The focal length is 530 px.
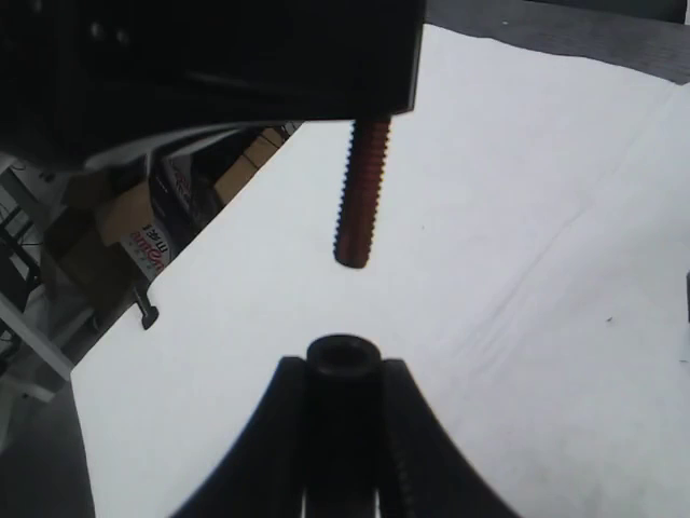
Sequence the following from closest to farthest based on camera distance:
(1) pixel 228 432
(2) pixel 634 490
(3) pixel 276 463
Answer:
(3) pixel 276 463 < (2) pixel 634 490 < (1) pixel 228 432

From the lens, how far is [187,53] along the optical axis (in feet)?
0.307

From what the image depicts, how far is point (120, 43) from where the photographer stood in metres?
0.091

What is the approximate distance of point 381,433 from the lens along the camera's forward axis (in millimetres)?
105

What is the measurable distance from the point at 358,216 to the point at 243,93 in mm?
36

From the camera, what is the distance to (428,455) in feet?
0.290

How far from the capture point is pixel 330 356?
0.345 ft

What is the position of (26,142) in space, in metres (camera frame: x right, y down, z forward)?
(-0.056, -0.016, 0.096)

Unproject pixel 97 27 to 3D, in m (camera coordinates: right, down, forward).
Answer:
(-0.041, -0.034, 0.090)

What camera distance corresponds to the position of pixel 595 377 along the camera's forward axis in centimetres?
29.0

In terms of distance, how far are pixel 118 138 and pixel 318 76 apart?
3.7 centimetres

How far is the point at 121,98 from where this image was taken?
94 millimetres

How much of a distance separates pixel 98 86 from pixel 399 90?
0.177 ft

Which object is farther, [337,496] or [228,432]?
[228,432]

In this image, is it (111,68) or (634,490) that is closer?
(111,68)

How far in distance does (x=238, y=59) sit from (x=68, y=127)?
0.031m

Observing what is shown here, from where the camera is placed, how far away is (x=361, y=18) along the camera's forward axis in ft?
0.322

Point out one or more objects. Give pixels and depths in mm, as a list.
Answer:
- sleeve [343, 355]: 106 mm
